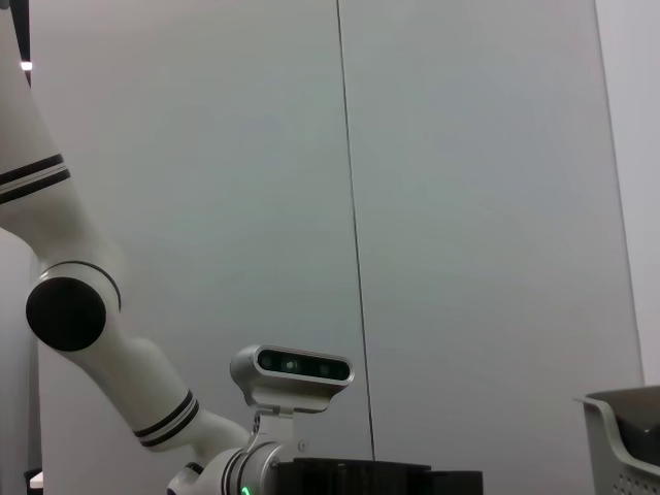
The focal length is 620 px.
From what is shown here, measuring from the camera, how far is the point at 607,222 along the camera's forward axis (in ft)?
2.991

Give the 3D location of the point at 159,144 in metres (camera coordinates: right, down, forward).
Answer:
(-0.225, -0.132, 0.794)

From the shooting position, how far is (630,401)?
528 mm

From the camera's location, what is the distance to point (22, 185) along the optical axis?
46.3cm

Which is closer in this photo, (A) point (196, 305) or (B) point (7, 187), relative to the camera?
(B) point (7, 187)

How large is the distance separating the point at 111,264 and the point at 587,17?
815 millimetres

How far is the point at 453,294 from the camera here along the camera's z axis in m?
0.842

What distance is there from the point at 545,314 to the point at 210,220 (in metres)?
0.470

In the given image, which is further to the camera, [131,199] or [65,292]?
[131,199]

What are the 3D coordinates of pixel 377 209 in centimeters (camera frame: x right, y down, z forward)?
(5.5, -5.3, 84.1)

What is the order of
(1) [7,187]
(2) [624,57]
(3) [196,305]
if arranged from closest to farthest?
(1) [7,187] < (3) [196,305] < (2) [624,57]

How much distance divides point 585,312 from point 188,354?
541 millimetres

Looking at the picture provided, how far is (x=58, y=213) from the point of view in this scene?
482 mm

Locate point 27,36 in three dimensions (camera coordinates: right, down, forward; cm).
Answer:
(-40.3, -27.7, 82.1)

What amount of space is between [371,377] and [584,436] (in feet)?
0.989

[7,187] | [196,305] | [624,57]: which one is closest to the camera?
[7,187]

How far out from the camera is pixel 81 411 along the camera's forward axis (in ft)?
2.350

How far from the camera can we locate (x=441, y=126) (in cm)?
88.2

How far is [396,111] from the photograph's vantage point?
87.0 cm

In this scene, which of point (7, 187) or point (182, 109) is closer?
point (7, 187)

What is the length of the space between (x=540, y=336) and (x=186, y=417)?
0.528 metres

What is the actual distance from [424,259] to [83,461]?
0.480 meters

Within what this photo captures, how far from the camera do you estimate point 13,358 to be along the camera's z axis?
57.41 inches
